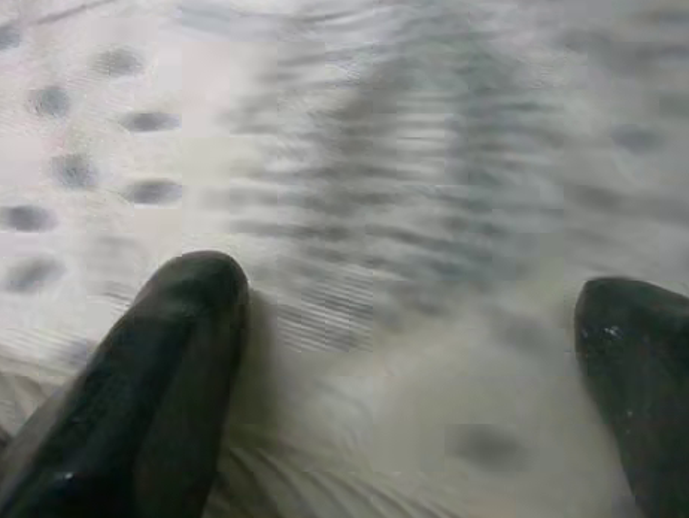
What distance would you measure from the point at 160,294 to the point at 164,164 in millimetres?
55

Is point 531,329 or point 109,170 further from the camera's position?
point 109,170

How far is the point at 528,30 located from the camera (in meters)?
0.135

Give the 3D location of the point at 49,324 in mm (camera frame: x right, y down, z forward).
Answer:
(-52, 12, 110)

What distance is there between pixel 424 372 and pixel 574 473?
2.7cm

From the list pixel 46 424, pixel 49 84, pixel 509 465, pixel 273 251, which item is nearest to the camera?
pixel 46 424

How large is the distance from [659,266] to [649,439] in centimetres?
3.8

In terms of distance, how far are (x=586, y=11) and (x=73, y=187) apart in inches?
4.65

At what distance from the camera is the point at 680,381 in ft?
0.225

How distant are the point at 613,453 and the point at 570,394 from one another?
0.010 metres

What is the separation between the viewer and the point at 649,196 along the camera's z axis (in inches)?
4.29

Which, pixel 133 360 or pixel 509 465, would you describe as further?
pixel 509 465

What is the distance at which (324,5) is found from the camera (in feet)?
0.477

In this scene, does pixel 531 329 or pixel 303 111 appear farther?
pixel 303 111

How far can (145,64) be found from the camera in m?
0.146

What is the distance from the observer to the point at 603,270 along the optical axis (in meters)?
0.104

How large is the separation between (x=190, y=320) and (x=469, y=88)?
81 mm

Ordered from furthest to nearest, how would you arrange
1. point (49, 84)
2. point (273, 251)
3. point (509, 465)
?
point (49, 84)
point (273, 251)
point (509, 465)

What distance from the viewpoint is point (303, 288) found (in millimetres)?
108

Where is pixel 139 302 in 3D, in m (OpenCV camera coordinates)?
(-0.027, 0.006, 0.081)

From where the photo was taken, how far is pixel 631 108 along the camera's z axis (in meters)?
0.120

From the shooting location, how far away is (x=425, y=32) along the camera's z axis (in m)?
0.138

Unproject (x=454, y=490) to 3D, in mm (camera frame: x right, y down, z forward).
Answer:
(16, 33, 88)
